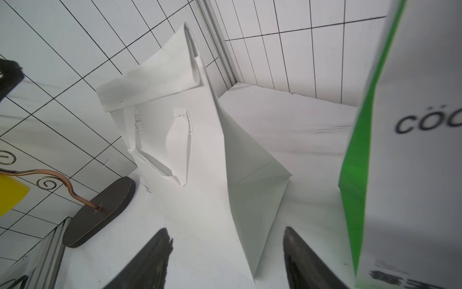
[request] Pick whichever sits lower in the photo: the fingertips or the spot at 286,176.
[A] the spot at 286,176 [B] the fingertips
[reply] B
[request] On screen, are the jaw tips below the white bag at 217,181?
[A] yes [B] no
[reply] A
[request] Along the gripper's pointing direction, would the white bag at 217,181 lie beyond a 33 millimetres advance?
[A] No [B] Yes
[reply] B
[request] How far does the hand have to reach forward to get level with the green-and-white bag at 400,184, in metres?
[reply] 0.007 metres
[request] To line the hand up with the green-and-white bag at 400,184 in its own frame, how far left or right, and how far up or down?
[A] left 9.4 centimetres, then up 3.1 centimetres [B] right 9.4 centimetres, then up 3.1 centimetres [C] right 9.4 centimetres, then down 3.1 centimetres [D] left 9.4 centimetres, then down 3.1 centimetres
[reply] B
